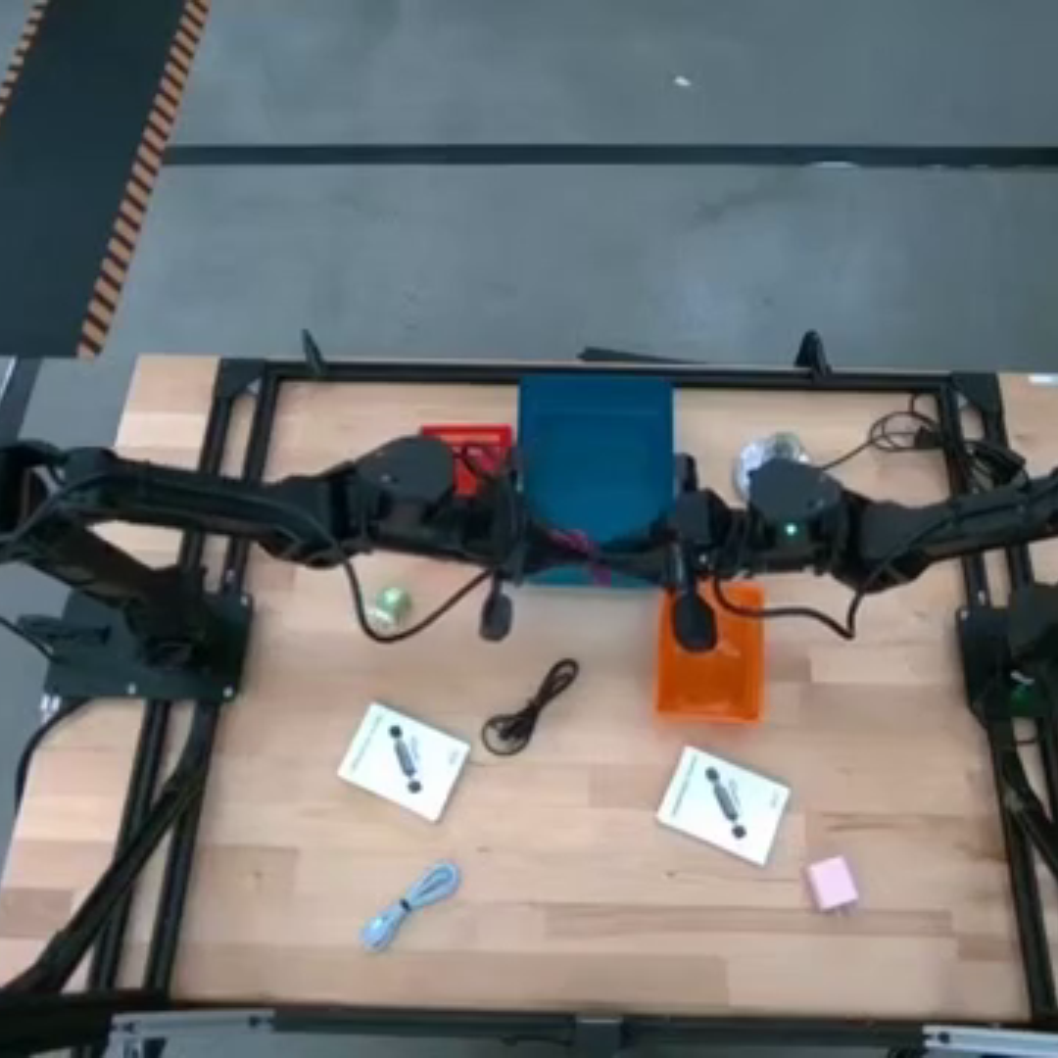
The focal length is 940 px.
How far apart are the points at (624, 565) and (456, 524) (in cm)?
16.7
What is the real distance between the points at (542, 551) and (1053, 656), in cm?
51.1
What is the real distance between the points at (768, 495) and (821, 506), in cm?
4.4
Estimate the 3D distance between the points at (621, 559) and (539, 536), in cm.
8.3
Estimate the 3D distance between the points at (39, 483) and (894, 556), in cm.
70.5
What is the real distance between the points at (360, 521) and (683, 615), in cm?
29.2
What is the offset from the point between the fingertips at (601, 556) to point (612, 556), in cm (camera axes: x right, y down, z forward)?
1.1, 0.0, -1.2
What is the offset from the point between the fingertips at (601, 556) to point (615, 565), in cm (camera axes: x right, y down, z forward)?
1.4, 0.8, -1.1
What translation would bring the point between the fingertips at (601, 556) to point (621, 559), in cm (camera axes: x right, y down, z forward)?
1.9, 0.2, -1.6
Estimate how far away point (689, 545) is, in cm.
82.3
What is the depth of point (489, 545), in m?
0.806
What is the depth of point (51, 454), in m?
0.702
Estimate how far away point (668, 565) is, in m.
0.872
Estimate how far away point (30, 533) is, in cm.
68.6
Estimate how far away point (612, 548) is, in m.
0.901
